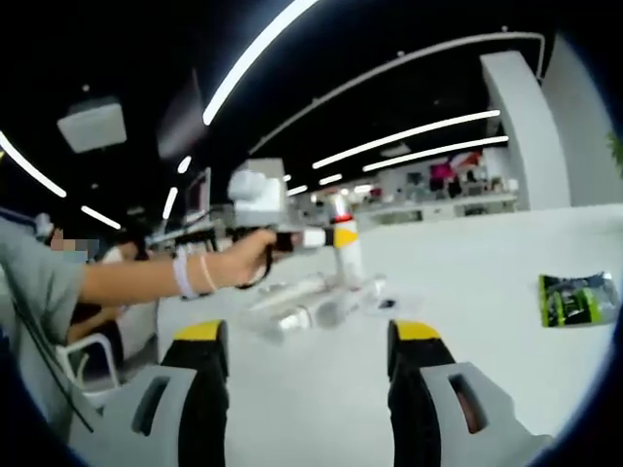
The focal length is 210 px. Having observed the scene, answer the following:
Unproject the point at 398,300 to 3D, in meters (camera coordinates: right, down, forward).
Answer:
(0.130, 0.098, 0.269)

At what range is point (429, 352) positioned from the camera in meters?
0.066

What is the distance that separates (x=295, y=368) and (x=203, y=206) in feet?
2.407

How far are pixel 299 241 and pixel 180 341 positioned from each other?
0.672 ft

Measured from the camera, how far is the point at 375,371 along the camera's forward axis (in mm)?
148

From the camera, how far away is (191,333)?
8.4 centimetres

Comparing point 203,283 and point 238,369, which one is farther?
point 203,283

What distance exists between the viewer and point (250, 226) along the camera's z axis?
0.276 m

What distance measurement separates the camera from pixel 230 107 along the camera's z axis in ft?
8.520

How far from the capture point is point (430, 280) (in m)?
0.298

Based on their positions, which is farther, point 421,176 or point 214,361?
point 421,176

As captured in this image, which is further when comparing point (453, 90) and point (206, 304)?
point (453, 90)

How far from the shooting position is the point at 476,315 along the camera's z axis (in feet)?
0.544

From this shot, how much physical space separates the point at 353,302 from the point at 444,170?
4.751 m

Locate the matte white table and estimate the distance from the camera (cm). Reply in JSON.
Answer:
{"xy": [467, 292], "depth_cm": 22.1}

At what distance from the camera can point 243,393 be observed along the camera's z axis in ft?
0.460

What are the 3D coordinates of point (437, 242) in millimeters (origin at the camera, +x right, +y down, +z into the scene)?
(371, 30, 516)

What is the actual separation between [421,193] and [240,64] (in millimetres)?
4046
